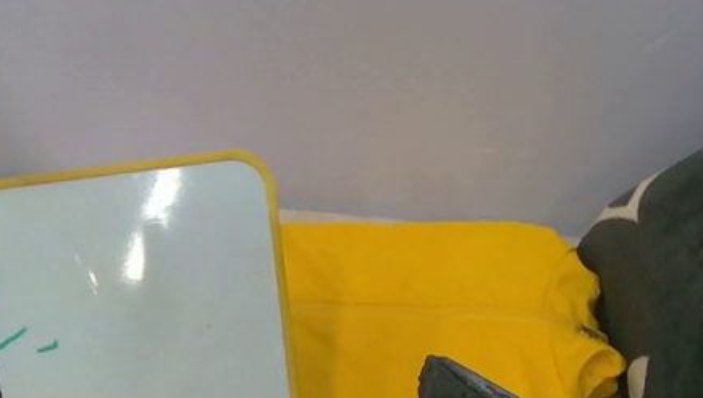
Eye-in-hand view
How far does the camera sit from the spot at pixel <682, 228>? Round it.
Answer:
52 cm.
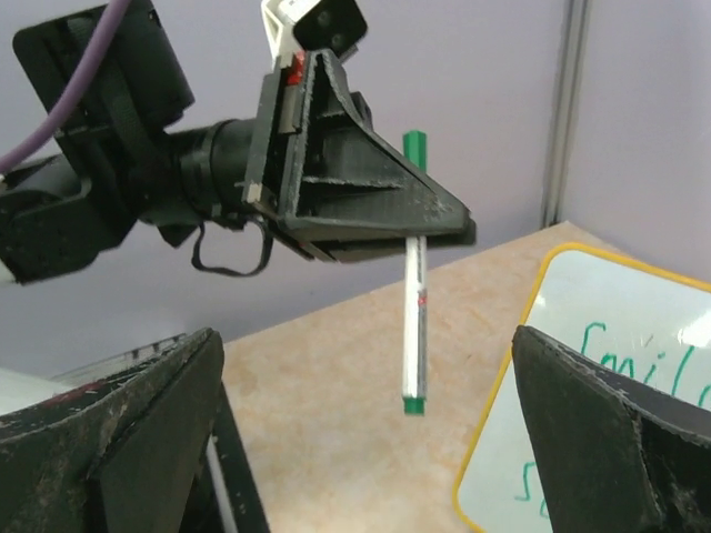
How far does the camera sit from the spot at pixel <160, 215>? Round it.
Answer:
29 cm.
